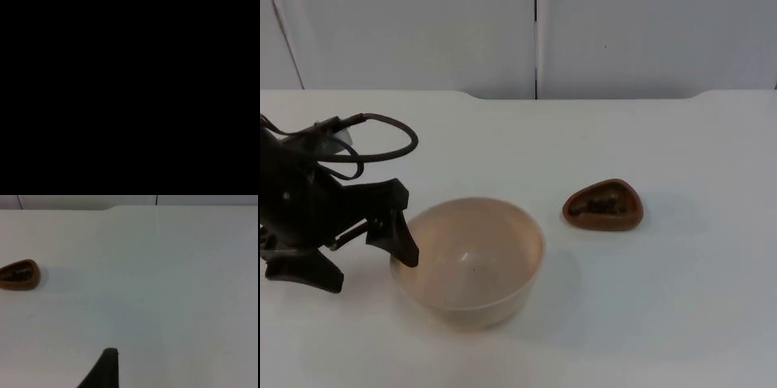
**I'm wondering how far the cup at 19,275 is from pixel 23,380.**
24.1 cm

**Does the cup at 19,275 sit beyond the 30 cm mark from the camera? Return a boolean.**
true

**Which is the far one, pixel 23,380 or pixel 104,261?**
pixel 104,261

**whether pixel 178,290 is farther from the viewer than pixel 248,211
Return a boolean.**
false

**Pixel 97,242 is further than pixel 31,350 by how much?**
19.4 cm

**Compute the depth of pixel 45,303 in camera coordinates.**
49.1 cm

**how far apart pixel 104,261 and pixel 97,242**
7.5 cm

